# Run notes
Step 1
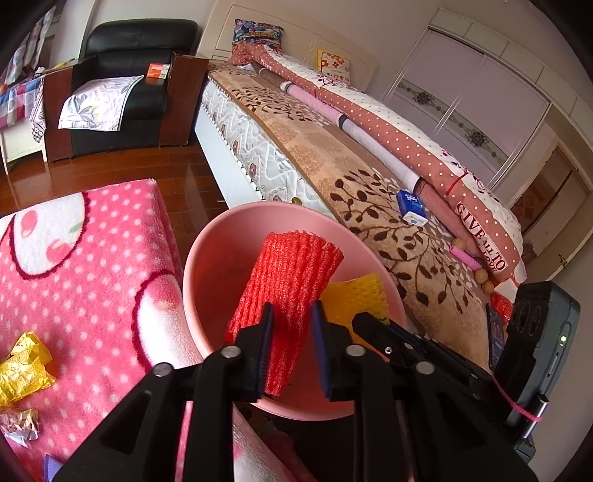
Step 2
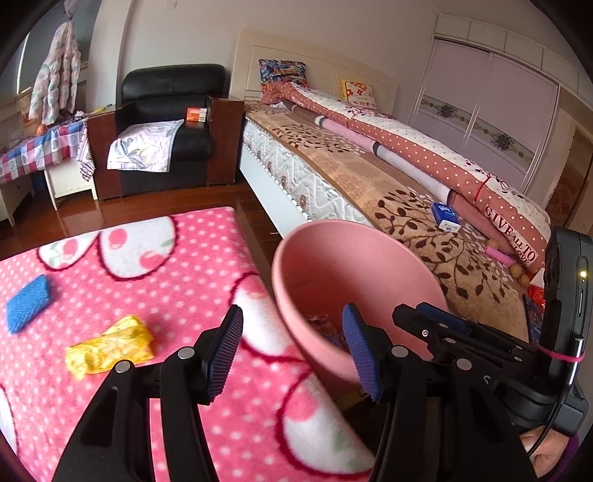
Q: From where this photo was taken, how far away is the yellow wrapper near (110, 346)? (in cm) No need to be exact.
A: about 13 cm
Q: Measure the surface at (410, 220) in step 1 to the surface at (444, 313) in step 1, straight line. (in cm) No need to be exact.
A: about 19 cm
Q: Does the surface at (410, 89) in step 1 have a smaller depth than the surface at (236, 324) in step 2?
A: no
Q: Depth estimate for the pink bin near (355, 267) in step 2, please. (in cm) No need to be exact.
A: about 36 cm
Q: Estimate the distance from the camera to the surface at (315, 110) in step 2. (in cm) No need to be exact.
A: about 101 cm
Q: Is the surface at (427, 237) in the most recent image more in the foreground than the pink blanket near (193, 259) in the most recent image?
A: no
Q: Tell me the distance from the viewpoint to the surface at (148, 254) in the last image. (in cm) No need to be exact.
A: about 24 cm
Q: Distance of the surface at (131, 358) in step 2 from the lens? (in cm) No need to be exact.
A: about 14 cm
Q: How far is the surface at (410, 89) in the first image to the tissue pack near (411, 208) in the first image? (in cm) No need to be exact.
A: about 281 cm
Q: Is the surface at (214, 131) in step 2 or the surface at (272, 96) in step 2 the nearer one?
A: the surface at (214, 131) in step 2
